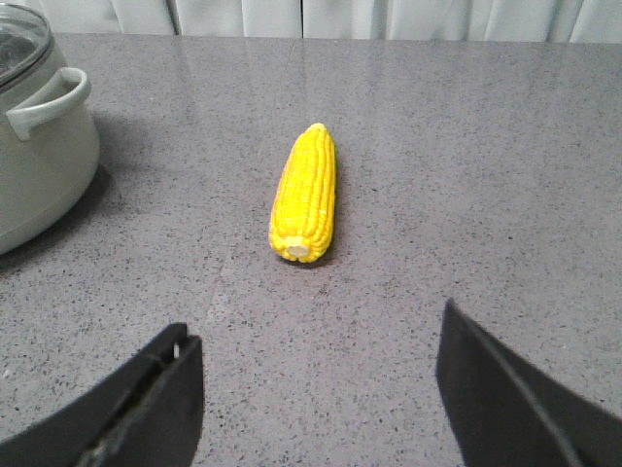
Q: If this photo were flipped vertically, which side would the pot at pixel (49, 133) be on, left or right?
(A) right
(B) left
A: (B)
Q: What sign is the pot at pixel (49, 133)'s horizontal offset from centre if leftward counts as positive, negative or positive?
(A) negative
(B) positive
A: (B)
